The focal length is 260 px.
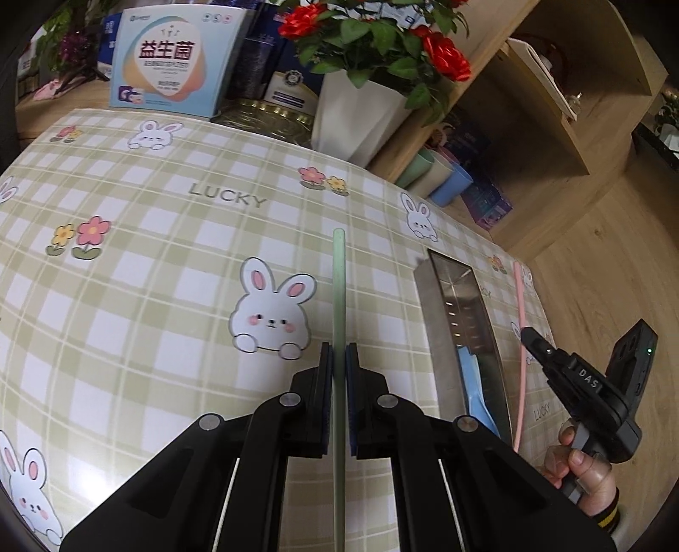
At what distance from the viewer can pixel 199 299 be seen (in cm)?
19.6

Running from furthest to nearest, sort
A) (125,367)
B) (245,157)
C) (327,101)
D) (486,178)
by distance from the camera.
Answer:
1. (486,178)
2. (327,101)
3. (245,157)
4. (125,367)

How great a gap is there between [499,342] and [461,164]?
1.901ft

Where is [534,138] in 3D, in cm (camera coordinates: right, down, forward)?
(58.4, -42.7, 51.8)

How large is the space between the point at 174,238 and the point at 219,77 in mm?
352

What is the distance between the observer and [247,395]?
0.174m

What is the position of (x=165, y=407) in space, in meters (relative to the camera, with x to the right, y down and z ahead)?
(-0.121, 0.088, 0.139)

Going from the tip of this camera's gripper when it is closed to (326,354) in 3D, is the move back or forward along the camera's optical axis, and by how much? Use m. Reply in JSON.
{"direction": "back", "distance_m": 0.022}

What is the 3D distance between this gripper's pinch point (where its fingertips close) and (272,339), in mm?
95

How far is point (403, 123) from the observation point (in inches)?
15.96

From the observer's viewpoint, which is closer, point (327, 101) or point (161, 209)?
point (161, 209)

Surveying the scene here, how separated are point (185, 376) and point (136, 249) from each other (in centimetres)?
12.6

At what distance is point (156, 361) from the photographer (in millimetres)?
153

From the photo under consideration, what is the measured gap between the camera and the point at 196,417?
14.7cm

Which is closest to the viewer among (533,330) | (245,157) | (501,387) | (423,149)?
(533,330)

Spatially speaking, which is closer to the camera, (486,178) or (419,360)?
(419,360)

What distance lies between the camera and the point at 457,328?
1.071 feet

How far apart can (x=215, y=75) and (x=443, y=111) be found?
15.46 inches

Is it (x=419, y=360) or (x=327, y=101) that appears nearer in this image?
(x=419, y=360)

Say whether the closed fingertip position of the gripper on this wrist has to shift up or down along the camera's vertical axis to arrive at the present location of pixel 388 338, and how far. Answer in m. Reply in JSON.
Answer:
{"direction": "down", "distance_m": 0.023}

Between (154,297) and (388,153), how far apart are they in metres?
0.444

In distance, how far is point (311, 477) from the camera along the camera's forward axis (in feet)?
0.515

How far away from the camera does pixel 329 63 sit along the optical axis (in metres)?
0.268

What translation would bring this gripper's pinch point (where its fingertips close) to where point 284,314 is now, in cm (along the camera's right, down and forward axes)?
(-4.6, -0.7, 9.6)

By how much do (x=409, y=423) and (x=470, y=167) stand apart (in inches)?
33.39

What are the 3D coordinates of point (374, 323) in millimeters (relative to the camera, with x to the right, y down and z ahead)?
(38, 42, 266)

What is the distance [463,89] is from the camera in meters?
0.284
